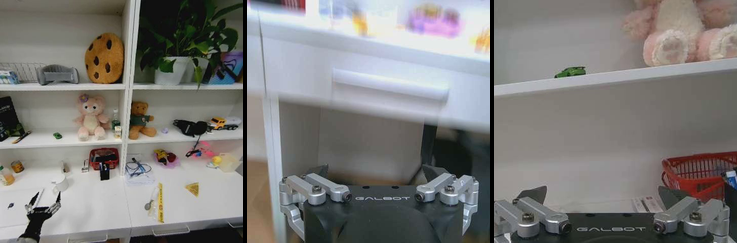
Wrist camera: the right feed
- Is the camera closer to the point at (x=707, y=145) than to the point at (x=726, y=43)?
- No
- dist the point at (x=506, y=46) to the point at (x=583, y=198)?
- Around 18.4 in
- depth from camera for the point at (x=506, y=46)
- Around 25.5 in
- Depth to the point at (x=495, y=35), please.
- Around 25.3 in
